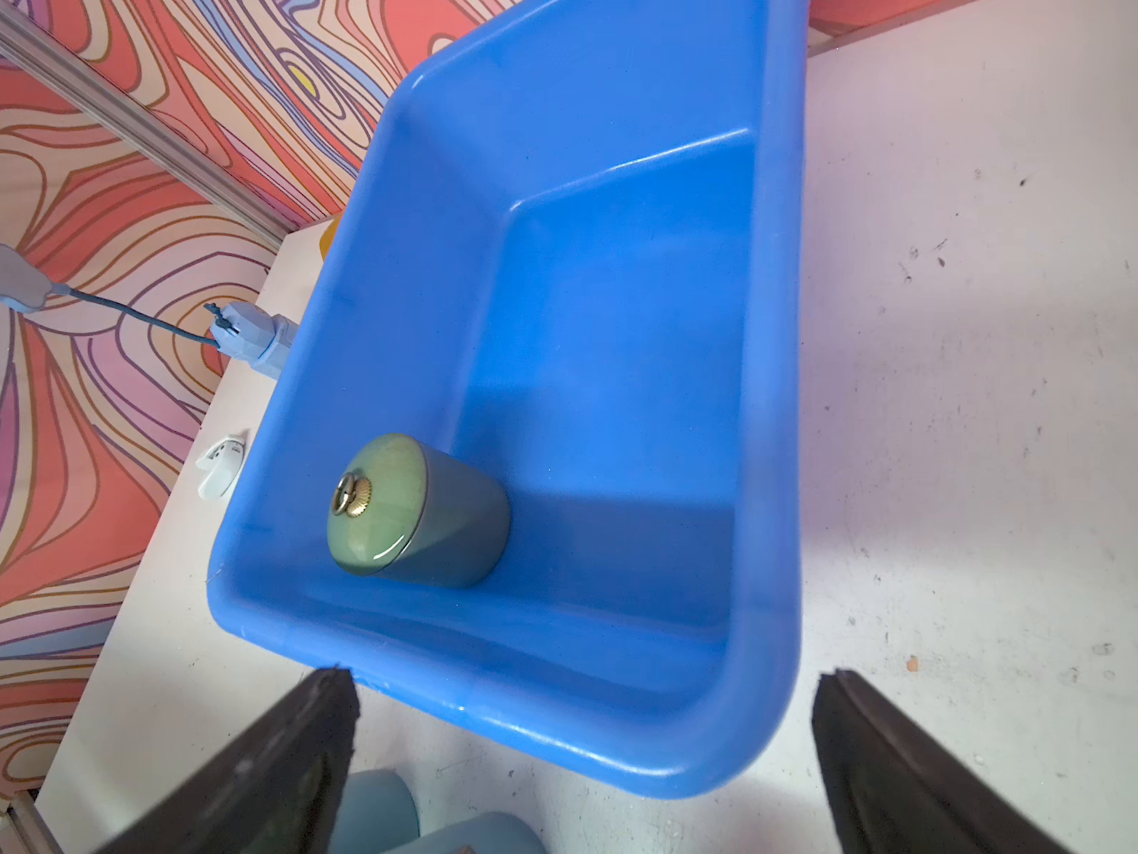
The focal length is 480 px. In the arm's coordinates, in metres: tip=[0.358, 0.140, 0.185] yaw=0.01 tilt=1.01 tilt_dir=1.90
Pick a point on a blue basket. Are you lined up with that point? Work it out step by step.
Blue basket: at (759, 414)
Spot straight below the gripper: (680, 696)
Offset right in the image ≈ 0.034 m
Offset up in the image ≈ 0.075 m
Image right, in the arm's axes = (cos(yaw), sin(yaw)) = (cos(0.01), sin(0.01)) = (1.000, 0.010)
Image up, in the arm's axes = (-sin(yaw), cos(yaw)) = (-0.010, 1.000)
Move = offset right × image right + offset up × image up = 0.034 × (1.000, 0.010) + 0.075 × (-0.010, 1.000) = (0.033, 0.075) m
Goal = tip + move = (0.358, 0.140) + (0.033, 0.075) = (0.391, 0.215) m
Length of the move = √(0.033² + 0.075²) = 0.082 m
Lined up (within 0.02 m)? 0.082 ≥ 0.02, so no
